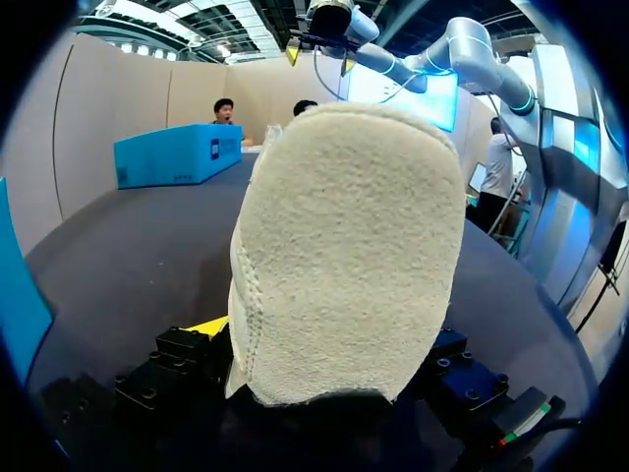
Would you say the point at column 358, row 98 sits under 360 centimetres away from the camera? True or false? true
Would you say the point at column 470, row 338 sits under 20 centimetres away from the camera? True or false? true
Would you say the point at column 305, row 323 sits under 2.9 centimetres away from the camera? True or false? false
